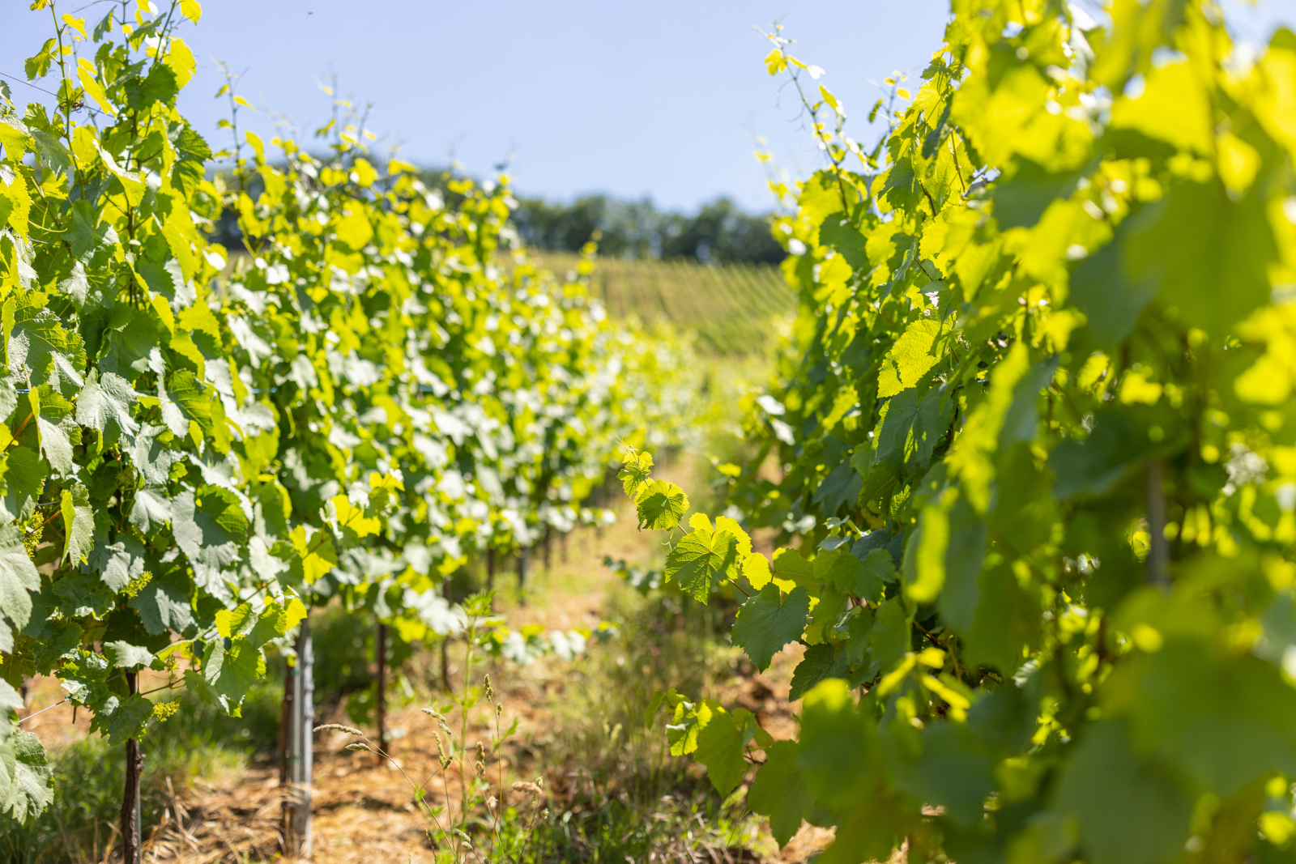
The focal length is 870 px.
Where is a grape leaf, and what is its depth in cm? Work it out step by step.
Pixel: (781, 792)
Edge pixels: (778, 741), (783, 846)
Apparent span = √((783 - 778)² + (846 - 741)²) = 105 px
Real span ≈ 11.8 cm
Distance from the camera = focal length × real span / apparent span = 870 × 11.8 / 105 = 97.8 cm
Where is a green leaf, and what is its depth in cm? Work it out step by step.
Pixel: (1205, 253)
Edge pixels: (1151, 205), (1264, 304)
Apparent span = √((1264 - 1151)² + (304 - 205)²) = 150 px
Real span ≈ 10.5 cm
Distance from the camera = focal length × real span / apparent span = 870 × 10.5 / 150 = 60.9 cm
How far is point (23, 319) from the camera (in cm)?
118.0
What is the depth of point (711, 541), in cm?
117.7
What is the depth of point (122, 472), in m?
1.373
